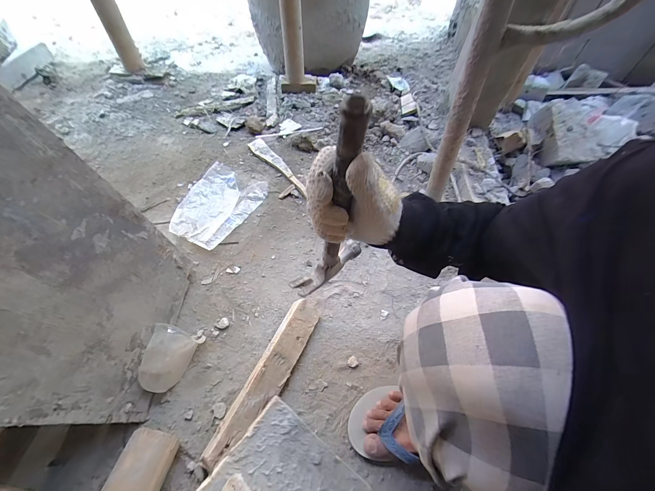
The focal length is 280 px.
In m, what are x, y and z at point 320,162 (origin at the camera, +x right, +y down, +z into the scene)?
(-0.006, -0.073, 0.246)

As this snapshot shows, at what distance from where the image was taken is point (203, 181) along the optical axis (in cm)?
77.5

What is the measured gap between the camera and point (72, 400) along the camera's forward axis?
354mm

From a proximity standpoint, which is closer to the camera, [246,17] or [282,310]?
[282,310]

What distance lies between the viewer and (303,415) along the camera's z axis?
48.1 cm

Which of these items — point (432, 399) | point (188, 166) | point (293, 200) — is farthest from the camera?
point (188, 166)

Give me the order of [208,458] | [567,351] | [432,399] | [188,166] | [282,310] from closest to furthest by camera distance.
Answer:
[567,351]
[432,399]
[208,458]
[282,310]
[188,166]

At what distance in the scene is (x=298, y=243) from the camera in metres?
0.69

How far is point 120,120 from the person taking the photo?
0.94m

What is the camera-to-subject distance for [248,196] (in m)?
0.75

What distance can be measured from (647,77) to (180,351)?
1.65m

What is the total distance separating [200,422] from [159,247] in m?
0.32

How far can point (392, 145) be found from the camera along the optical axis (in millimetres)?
877

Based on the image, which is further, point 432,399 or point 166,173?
point 166,173

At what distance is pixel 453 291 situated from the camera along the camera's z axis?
0.20m

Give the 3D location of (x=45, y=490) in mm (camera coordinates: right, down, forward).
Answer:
(-423, 368, 420)

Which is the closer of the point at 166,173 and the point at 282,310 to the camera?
the point at 282,310

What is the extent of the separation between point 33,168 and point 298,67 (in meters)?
0.92

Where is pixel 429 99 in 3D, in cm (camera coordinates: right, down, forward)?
(36.4, -51.8, 99.6)

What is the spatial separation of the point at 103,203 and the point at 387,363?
1.772 ft

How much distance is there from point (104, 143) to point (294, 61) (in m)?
0.68

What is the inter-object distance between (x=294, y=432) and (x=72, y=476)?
0.44 m

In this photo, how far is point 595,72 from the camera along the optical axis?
3.161 ft
